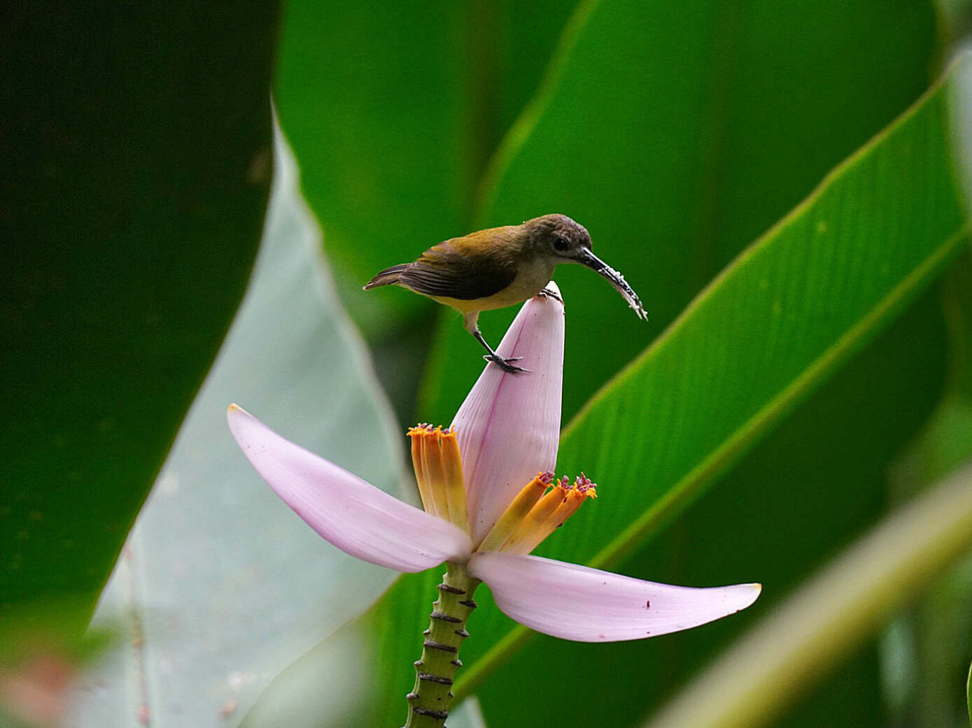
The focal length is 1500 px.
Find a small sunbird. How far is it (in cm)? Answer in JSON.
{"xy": [501, 270], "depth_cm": 70.4}
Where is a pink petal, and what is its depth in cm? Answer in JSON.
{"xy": [600, 600], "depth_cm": 67.9}
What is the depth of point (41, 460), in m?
0.875
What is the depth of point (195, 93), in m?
0.830
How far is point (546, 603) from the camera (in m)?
0.686
